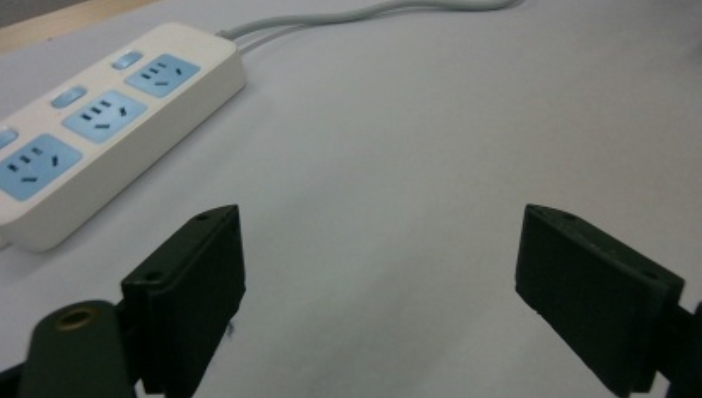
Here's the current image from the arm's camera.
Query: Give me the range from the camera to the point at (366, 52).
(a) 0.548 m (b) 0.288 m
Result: (b) 0.288 m
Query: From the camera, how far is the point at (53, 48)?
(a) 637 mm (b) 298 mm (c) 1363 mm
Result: (b) 298 mm
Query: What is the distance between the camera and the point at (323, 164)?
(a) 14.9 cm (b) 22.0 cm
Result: (b) 22.0 cm
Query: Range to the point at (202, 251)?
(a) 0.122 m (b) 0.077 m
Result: (b) 0.077 m
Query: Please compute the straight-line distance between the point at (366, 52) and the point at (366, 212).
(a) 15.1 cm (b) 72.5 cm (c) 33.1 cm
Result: (a) 15.1 cm
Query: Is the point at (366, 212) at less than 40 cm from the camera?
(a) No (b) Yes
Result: (b) Yes
